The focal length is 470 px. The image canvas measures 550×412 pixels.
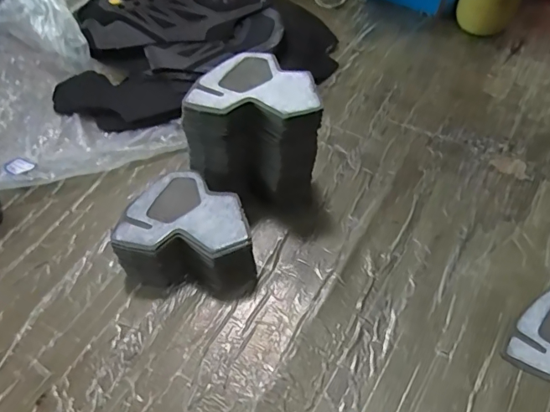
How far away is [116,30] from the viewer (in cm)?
60.5

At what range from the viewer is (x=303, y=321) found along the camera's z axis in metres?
0.44

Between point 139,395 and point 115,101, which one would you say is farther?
point 115,101

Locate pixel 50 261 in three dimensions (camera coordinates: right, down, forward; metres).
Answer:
(-0.231, 0.057, 0.481)

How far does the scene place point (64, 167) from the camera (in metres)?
0.54

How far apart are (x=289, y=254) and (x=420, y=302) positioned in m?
0.14

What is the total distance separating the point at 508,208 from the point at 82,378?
45.9 centimetres

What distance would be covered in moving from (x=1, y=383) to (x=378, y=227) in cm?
38.8

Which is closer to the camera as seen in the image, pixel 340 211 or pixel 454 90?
pixel 340 211

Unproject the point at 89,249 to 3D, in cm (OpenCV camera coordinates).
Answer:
(-19.6, 4.6, 49.3)

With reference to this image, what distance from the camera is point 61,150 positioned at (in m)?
0.56

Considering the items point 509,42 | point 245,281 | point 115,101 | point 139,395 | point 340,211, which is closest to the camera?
point 139,395

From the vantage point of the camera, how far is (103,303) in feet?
1.50

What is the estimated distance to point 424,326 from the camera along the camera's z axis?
439mm

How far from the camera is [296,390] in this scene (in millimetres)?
408

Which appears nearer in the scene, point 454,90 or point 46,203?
point 46,203

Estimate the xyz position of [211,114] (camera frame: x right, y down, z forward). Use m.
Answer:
(-0.058, -0.084, 0.427)

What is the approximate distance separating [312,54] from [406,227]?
28.4 centimetres

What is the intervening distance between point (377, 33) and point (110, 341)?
0.54 m

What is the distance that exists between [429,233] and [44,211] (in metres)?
0.42

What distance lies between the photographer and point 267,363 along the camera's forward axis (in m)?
0.42

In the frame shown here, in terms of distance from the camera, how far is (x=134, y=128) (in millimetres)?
579

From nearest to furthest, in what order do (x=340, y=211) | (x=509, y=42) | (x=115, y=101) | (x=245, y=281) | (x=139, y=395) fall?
(x=139, y=395) → (x=245, y=281) → (x=340, y=211) → (x=115, y=101) → (x=509, y=42)
